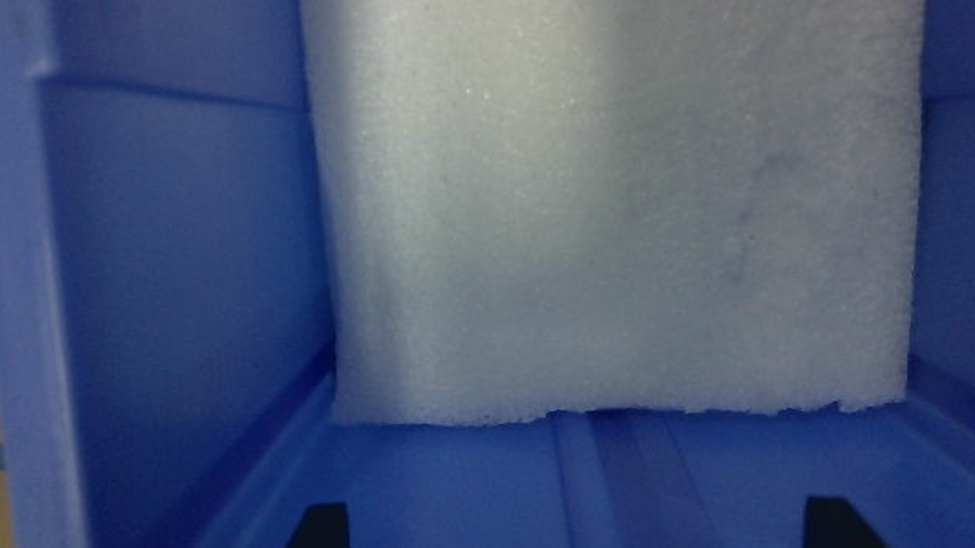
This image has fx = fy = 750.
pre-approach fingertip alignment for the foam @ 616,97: Right by 1.5 centimeters, up by 9.4 centimeters.
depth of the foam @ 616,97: 20.3 centimeters.
